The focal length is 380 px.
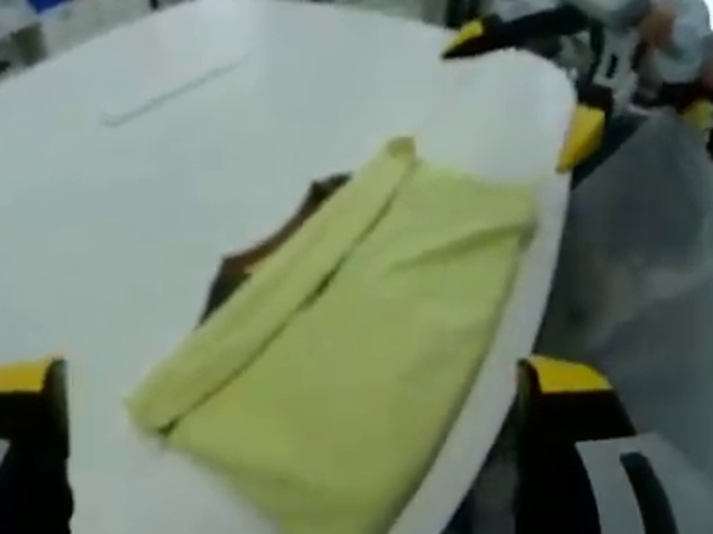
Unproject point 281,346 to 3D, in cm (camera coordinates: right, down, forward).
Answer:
(-5.0, 5.5, 25.8)

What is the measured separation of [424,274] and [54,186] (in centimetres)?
42.7

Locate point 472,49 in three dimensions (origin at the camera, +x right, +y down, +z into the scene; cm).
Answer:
(12.3, -20.3, 31.8)

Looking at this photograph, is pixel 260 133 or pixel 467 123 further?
pixel 467 123

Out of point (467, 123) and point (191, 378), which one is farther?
point (467, 123)

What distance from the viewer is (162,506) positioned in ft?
0.598

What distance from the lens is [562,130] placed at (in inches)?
19.68

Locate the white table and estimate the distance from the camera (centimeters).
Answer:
(22, 214), 31.2 centimeters

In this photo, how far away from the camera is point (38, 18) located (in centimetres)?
121.7

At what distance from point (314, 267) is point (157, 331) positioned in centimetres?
13.2

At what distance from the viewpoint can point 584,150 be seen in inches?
7.61

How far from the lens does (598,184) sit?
0.381 metres

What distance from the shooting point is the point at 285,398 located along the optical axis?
23.4 cm

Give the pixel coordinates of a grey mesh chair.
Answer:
[670,268]

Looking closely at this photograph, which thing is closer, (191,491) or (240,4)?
(191,491)

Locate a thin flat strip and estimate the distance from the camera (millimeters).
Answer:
(164, 97), 494 millimeters

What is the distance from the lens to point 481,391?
25.5 centimetres

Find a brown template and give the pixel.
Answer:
(270, 247)

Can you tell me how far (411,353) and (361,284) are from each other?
2.70 inches

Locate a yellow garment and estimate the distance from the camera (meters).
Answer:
(355,349), 0.261 meters

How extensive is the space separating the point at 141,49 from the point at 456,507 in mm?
941

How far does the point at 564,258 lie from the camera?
1.153 ft
